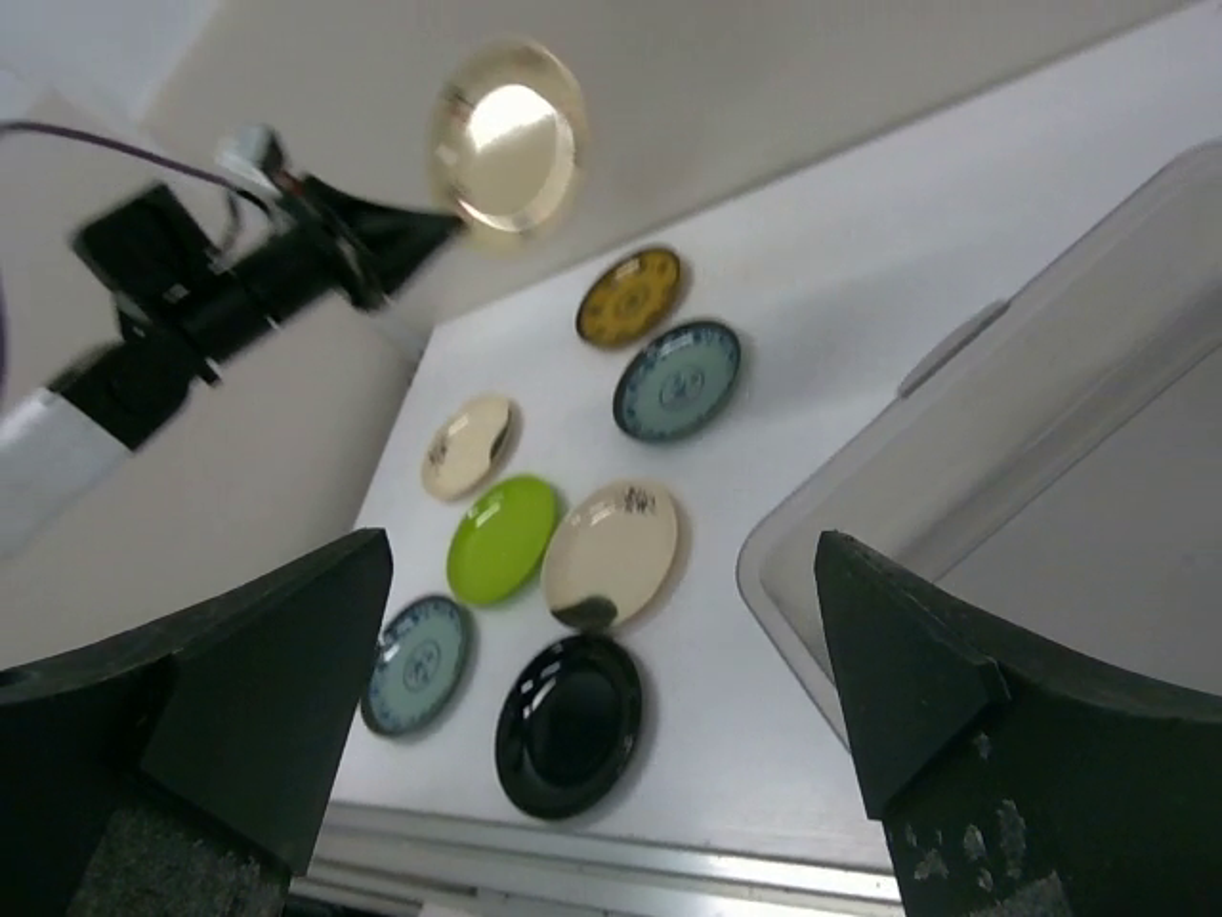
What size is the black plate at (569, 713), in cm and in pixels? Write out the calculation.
Physical size ~ 14.4 cm
Edges: (568, 637), (568, 816)
Size in pixels = 816 - 637 = 179 px
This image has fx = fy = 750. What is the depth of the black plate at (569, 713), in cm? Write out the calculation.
Depth = focal length * physical size / size in pixels = 750 * 14.4 / 179 = 60.3 cm
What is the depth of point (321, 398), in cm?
109.0
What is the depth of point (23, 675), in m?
0.077
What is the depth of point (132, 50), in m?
0.878
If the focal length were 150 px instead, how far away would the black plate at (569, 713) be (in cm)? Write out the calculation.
Depth = focal length * physical size / size in pixels = 150 * 14.4 / 179 = 12.1 cm
